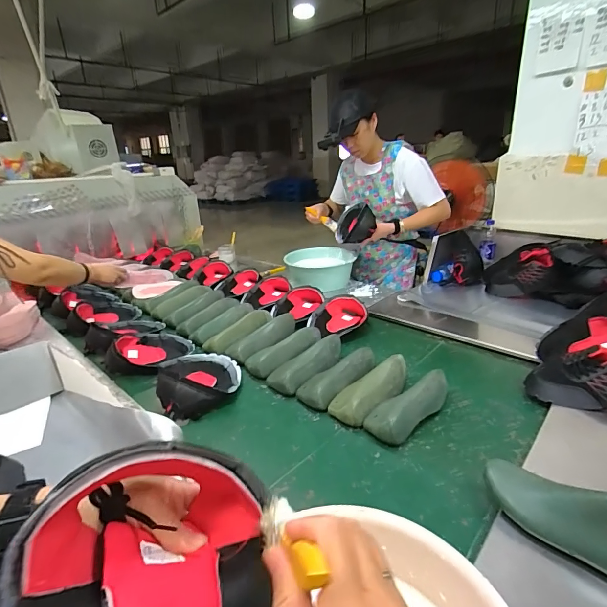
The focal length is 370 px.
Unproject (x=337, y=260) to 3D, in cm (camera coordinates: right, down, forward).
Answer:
(16.3, -20.2, 175.2)

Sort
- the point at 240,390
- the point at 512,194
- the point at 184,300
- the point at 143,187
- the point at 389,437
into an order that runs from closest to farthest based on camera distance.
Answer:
the point at 389,437
the point at 240,390
the point at 184,300
the point at 512,194
the point at 143,187

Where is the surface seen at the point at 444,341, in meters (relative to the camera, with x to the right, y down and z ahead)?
(0.446, 0.118, 1.167)

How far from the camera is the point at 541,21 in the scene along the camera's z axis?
142.4 centimetres

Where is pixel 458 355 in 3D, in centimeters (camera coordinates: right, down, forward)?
(45.6, 15.2, 108.7)

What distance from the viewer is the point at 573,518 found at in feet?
1.655

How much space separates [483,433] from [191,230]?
7.034 ft

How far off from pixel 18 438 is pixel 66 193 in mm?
1409

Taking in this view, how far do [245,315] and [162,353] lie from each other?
0.279 metres

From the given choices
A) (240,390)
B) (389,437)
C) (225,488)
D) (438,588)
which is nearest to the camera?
(225,488)

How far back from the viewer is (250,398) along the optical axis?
92.7cm

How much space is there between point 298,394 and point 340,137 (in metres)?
1.037

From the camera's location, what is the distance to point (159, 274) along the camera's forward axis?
165.4 centimetres

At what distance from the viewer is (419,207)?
59.48 inches

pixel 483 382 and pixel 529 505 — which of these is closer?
pixel 529 505

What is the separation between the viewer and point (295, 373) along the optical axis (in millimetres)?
945

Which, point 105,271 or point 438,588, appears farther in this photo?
point 105,271

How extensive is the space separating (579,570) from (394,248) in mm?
1327

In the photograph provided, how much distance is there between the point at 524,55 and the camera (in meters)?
1.479

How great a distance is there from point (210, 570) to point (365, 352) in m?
0.754

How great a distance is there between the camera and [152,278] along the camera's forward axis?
5.369 feet

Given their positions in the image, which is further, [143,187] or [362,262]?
[143,187]

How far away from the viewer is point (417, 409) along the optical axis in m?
0.797
